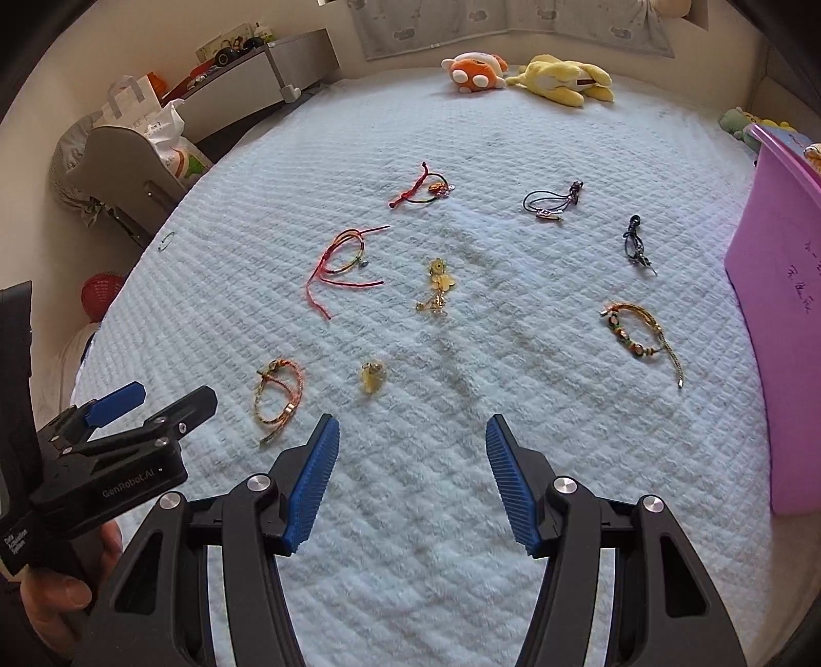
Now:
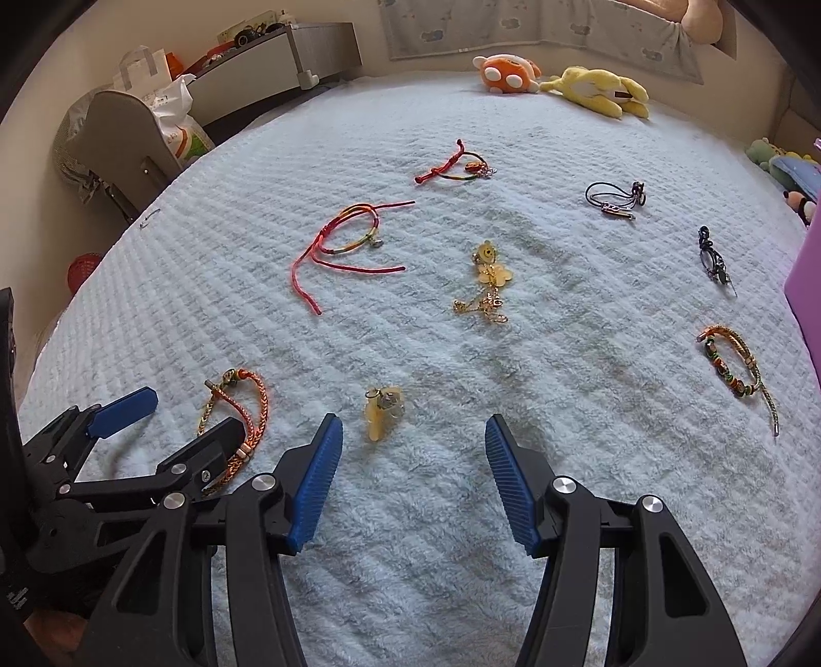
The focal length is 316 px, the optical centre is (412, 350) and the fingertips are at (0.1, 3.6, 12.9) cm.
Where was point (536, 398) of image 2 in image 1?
[463, 362]
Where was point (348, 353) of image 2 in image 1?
[350, 343]
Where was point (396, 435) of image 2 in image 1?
[382, 389]
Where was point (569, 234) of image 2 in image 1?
[501, 243]
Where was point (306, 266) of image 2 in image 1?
[315, 284]
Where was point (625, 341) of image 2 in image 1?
[532, 321]
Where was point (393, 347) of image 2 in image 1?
[378, 336]
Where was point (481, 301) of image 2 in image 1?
[432, 302]
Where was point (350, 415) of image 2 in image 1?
[354, 380]
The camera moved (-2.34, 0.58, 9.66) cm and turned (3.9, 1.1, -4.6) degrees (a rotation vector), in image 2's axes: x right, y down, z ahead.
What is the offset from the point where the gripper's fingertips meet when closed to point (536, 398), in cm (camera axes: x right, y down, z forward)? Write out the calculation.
Same point in image 1: (463, 362)
Lens distortion: too large to triangulate
Estimated depth ≈ 13.4 cm
Right of the camera ≈ 5.6 cm
Down from the camera ≈ 2.2 cm
From the fingertips = (right, down, depth) - fingertips = (5.6, 2.2, 13.4) - (0.1, 3.6, 12.9) = (5.5, -1.4, 0.5) cm
Is that point where the fingertips would close? no
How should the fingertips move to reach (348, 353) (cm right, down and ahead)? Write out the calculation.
Same point in image 1: (350, 343)
Lens distortion: small
With the camera's turn undone = (350, 343) rotated by (-3.9, -1.1, 4.6) degrees = (344, 359)
Shift in y = 359 - 353 = 6 px, too small to triangulate
Estimated depth ≈ 16.3 cm
Right of the camera = (x - centre x) · depth / focal length = (348 - 412) · 16.3 / 316 = -3.3 cm
Down from the camera = (y - centre y) · depth / focal length = (353 - 350) · 16.3 / 316 = 0.2 cm
From the fingertips = (right, down, depth) - fingertips = (-3.3, 0.2, 16.3) - (0.1, 3.6, 12.9) = (-3.4, -3.4, 3.4) cm
Is that point where the fingertips would close? no
